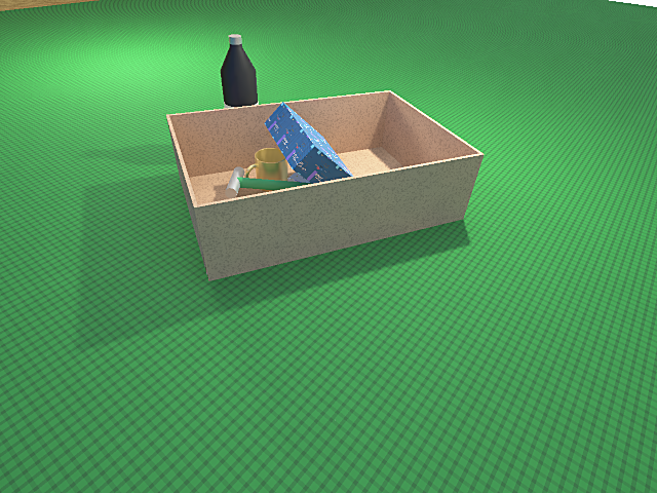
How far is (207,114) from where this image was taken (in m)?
0.972

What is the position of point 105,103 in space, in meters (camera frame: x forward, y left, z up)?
(1.404, 0.773, 0.496)

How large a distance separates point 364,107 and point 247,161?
1.177ft

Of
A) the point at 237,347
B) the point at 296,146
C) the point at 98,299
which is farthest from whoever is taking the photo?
the point at 296,146

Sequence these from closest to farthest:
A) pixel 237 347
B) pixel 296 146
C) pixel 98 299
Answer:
pixel 237 347, pixel 98 299, pixel 296 146

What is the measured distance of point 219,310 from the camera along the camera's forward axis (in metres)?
0.719

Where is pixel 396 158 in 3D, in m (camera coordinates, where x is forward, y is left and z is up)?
(1.173, -0.198, 0.254)

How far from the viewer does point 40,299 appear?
2.362 ft

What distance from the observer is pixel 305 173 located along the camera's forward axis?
85.6cm

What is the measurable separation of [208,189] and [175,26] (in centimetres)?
177.4

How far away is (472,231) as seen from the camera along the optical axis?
36.75 inches

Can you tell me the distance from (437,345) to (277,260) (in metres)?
0.343

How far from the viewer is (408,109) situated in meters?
1.068

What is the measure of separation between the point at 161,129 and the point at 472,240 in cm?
98.0

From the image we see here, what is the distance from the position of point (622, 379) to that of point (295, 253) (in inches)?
23.56

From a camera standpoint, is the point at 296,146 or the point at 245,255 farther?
the point at 296,146

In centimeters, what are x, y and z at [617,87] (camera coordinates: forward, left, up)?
(180.0, -128.4, 70.5)

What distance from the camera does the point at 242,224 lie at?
72.3 centimetres

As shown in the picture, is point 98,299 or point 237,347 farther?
point 98,299

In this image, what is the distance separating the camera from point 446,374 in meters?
0.641

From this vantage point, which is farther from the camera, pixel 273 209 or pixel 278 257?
pixel 278 257

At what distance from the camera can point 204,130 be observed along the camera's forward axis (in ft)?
3.257

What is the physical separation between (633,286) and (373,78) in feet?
4.245
